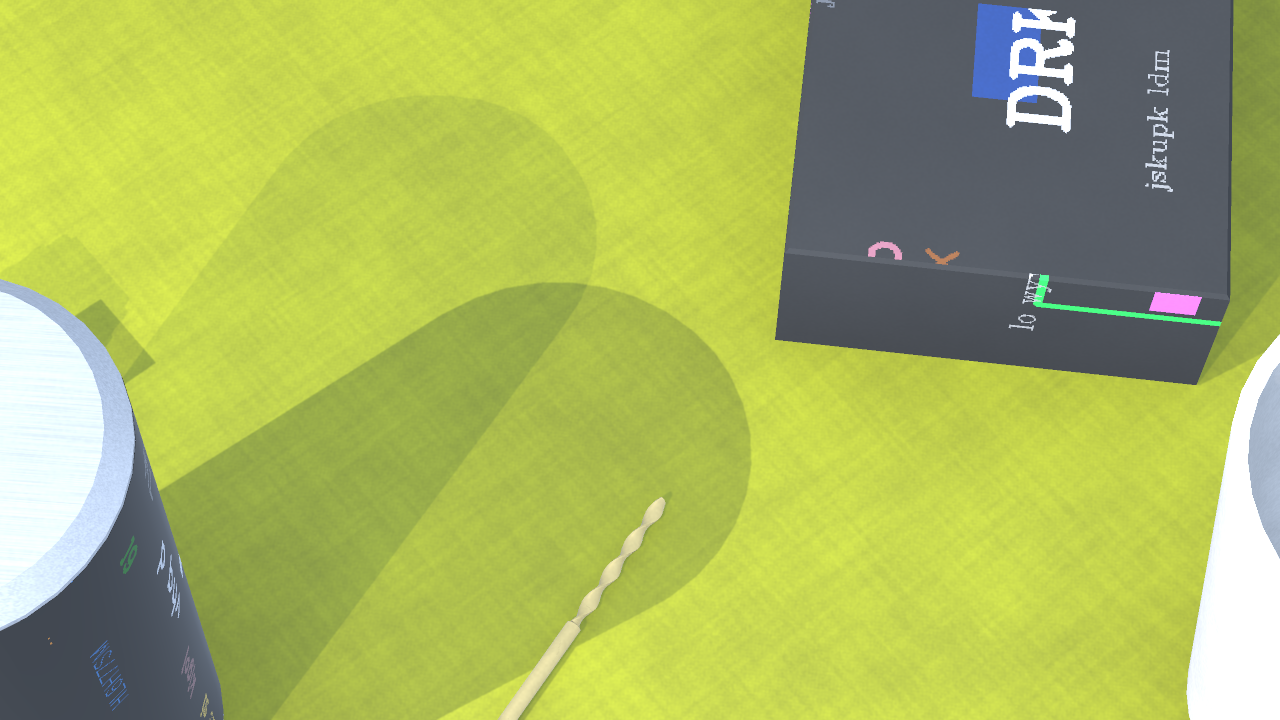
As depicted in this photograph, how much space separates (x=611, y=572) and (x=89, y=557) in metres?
0.15

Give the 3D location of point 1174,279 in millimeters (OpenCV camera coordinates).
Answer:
(105, -16, 531)

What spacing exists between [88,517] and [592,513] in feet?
0.51

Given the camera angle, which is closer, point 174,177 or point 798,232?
point 798,232

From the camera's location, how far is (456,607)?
534 mm

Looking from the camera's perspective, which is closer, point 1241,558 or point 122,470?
point 122,470

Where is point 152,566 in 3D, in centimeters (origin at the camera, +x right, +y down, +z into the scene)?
(-7.9, 3.3, 43.8)

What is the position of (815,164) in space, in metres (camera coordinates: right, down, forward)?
(0.035, -0.039, 0.543)

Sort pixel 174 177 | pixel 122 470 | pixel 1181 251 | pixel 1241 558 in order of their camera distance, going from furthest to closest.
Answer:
1. pixel 174 177
2. pixel 1181 251
3. pixel 1241 558
4. pixel 122 470

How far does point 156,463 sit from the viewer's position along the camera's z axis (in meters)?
0.55

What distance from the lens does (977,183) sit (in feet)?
1.78

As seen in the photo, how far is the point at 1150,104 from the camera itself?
1.808 ft

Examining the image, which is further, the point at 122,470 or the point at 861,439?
the point at 861,439

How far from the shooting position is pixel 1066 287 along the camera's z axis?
53.2cm

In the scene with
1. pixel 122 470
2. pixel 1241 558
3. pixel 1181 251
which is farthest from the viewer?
pixel 1181 251

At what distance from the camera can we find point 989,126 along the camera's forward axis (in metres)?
0.55

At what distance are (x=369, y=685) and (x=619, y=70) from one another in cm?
15.4

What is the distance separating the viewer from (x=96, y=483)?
410 mm

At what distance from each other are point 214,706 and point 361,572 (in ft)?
0.15

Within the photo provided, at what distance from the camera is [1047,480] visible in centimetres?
54.9

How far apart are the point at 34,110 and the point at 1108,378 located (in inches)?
9.41

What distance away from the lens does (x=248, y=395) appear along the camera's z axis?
21.91 inches

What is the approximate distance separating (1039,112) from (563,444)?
0.12 meters
